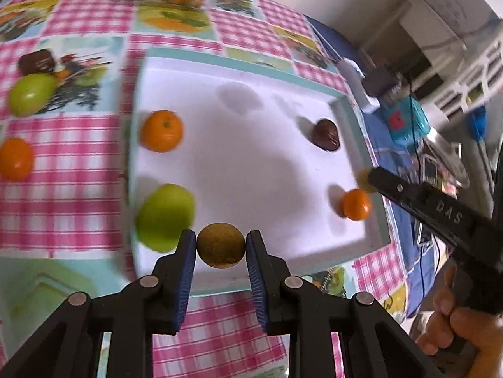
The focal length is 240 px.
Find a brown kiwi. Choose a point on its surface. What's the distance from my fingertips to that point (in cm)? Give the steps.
Where the fingertips would meet: pixel (217, 235), depth ≈ 13.1 cm
Brown kiwi: pixel (221, 245), depth ≈ 11.6 cm
Ahead = object depth - fingertip depth = 11.6 - 13.1 = -1.5 cm
Right of the fingertips ≈ 0.2 cm
Down from the fingertips ≈ 0.1 cm
Total distance = √(ahead² + right² + down²) = √((-1.5)² + 0.2² + 0.1²) = 1.5 cm
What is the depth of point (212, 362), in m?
0.15
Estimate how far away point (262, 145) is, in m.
0.25
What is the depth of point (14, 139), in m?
0.14
